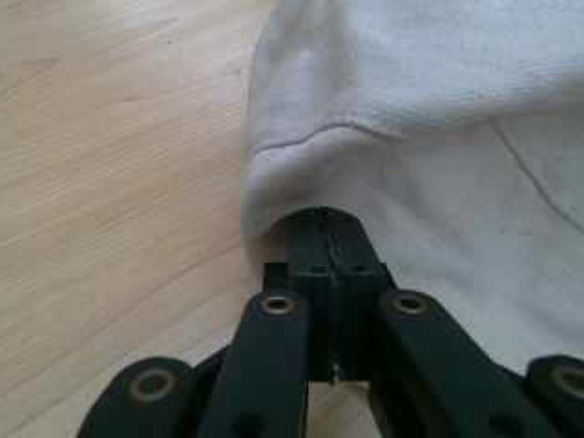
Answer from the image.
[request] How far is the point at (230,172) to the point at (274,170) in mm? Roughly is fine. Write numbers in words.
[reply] Seventy-seven millimetres
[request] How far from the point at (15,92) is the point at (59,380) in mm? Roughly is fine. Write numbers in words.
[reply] One hundred forty-five millimetres
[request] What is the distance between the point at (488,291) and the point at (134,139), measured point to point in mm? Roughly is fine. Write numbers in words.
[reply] One hundred fifty-eight millimetres
